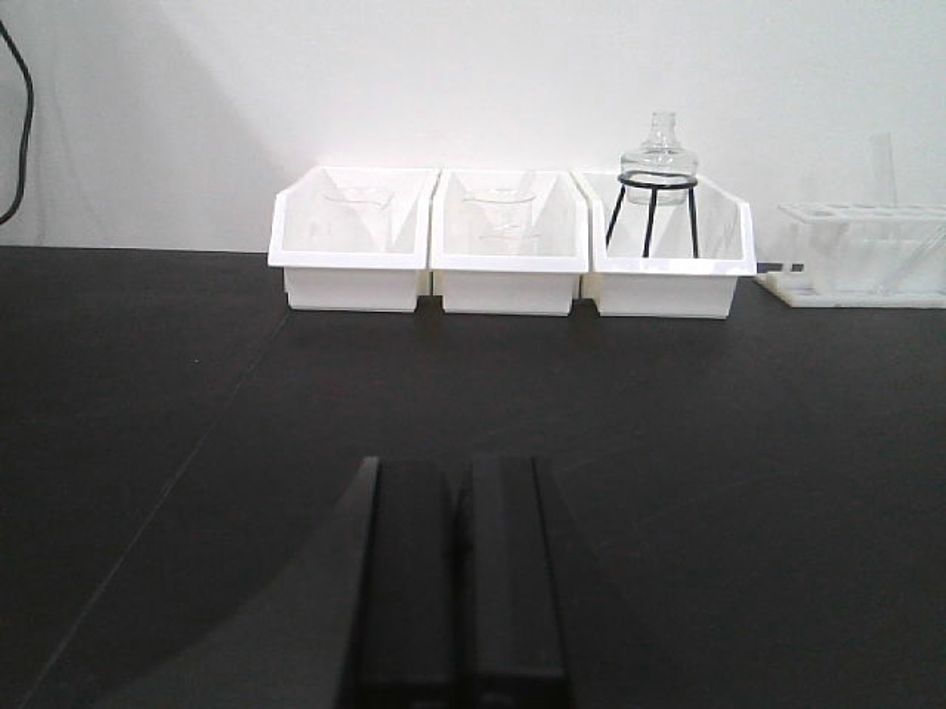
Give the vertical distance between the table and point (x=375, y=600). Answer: 197 mm
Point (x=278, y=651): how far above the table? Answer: 202 mm
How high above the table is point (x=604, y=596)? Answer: 198 mm
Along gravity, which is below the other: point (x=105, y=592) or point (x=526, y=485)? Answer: point (x=105, y=592)
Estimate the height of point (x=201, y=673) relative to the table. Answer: 203 mm
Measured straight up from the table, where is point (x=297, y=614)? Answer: 201 mm
